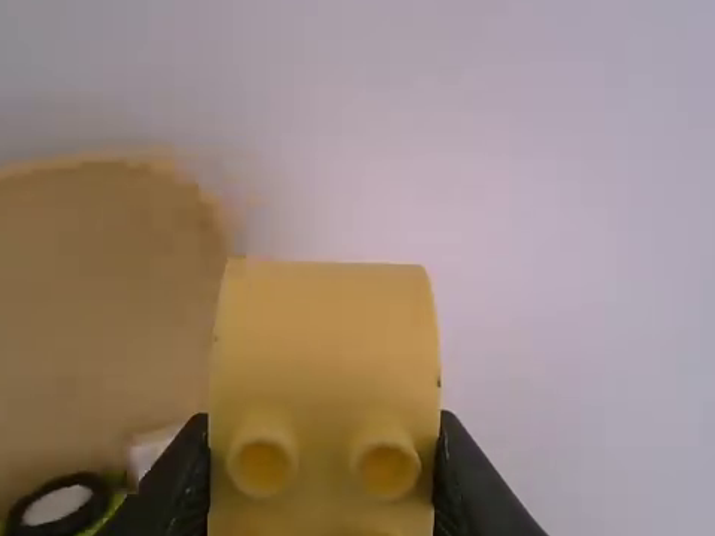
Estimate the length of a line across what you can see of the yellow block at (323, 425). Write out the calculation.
Physical size ≈ 3.3 cm
Edge pixels: (210, 424), (437, 426)
Apparent size = √((437 - 210)² + (426 - 424)²) = 227 px
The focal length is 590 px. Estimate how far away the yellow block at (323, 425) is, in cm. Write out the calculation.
Depth = focal length · physical size / apparent size = 590 · 3.3 / 227 = 8.6 cm
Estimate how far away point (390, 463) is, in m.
0.08
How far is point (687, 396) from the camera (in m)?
0.20
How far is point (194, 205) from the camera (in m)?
0.16
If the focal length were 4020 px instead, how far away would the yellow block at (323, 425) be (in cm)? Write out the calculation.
Depth = focal length · physical size / apparent size = 4020 · 3.3 / 227 = 58.4 cm
